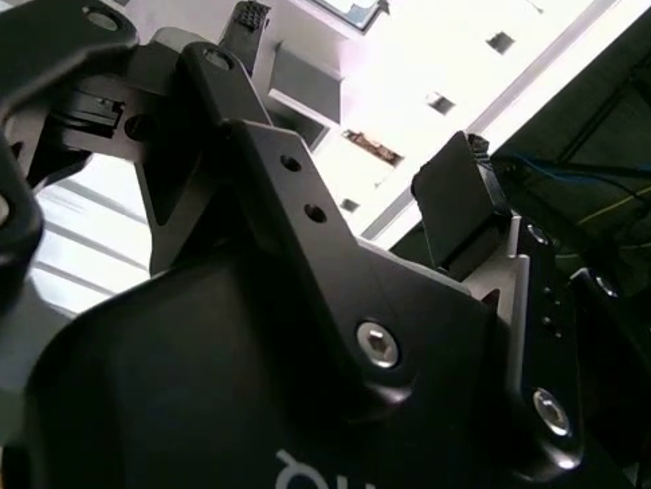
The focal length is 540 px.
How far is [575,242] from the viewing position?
141.2 centimetres

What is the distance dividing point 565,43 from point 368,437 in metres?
0.23

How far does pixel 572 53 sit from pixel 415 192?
139 mm

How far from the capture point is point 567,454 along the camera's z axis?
7.6 centimetres

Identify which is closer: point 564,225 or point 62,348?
point 62,348

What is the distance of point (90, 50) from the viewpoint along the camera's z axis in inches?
3.57

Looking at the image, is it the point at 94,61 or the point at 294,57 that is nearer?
the point at 94,61

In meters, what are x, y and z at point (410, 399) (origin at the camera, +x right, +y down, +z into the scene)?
(0.012, 0.022, 0.077)

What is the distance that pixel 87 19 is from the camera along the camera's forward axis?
96 millimetres

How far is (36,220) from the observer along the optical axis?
2.46 inches

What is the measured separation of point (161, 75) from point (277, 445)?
0.253ft

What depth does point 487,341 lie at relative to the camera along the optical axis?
3.77 inches

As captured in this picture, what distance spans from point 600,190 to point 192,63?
137.6 cm

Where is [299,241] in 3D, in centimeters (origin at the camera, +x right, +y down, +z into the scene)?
(-0.4, -0.1, 7.8)

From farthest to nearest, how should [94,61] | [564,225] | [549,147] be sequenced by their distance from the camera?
[564,225] > [549,147] > [94,61]

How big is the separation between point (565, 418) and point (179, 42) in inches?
4.22

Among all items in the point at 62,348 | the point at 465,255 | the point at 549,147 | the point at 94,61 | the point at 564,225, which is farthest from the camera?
the point at 564,225

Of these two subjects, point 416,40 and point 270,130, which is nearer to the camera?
point 270,130

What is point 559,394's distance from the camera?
8.4cm

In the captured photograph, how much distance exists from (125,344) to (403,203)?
260 mm

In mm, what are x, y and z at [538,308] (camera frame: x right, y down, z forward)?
(39, 12, 100)

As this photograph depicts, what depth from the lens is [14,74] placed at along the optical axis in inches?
3.02

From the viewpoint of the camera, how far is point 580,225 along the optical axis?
137.1 cm
